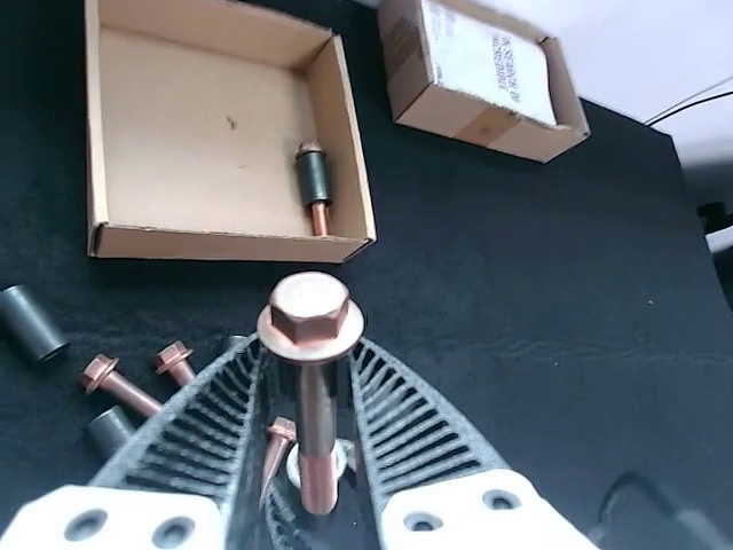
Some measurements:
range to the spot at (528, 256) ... 17.6 inches
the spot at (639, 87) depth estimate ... 23.0 inches
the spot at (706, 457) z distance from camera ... 19.4 inches
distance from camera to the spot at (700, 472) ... 18.9 inches
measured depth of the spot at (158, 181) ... 10.6 inches
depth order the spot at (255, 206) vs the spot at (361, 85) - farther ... the spot at (361, 85)
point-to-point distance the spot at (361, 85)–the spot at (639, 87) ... 14.5 inches
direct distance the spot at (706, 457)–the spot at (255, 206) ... 19.2 inches
